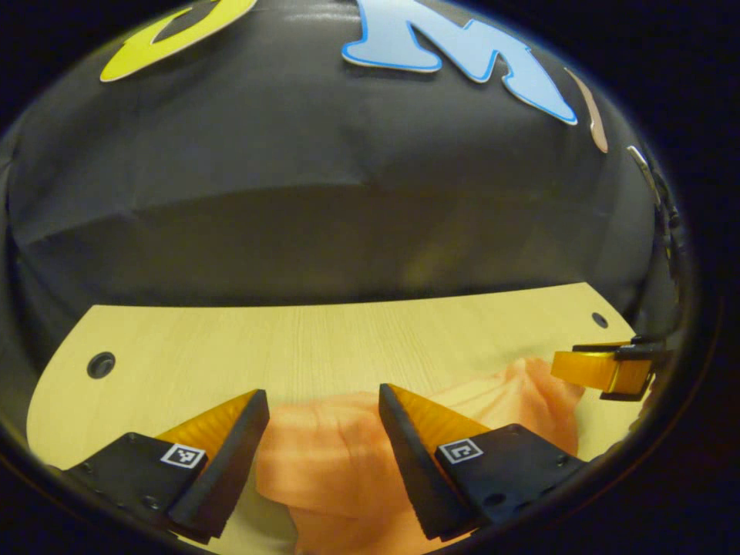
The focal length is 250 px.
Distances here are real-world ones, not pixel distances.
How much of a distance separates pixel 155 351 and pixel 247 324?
0.438 ft

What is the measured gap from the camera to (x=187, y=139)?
19.7 centimetres

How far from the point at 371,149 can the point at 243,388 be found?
1.091 ft

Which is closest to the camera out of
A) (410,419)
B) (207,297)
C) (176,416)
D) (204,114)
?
(410,419)

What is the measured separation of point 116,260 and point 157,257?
3.80 inches

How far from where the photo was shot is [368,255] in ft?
1.07

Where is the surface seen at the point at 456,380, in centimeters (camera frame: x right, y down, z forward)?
(10.1, 12.6, 24.0)

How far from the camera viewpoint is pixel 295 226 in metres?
0.28

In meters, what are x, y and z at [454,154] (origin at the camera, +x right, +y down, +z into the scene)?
(0.122, -0.183, 0.280)

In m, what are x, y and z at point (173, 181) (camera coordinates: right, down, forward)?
(-0.238, -0.143, 0.213)

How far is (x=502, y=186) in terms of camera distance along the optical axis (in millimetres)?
313

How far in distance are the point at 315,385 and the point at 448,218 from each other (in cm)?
28.6

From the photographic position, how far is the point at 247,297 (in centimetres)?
31.6

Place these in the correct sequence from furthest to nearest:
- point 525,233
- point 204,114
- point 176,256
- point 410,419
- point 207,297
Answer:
point 525,233 > point 207,297 > point 176,256 > point 204,114 > point 410,419

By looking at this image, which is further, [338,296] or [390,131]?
[338,296]

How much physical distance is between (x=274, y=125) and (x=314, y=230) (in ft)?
0.53

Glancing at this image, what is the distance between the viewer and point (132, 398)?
0.14m

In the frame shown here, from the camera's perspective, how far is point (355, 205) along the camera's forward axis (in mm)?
288

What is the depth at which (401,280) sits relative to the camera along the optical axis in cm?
35.8

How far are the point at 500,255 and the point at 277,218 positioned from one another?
1.150 ft

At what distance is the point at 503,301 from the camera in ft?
1.29

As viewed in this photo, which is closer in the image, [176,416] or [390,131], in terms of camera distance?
[176,416]

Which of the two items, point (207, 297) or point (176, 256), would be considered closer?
point (176, 256)
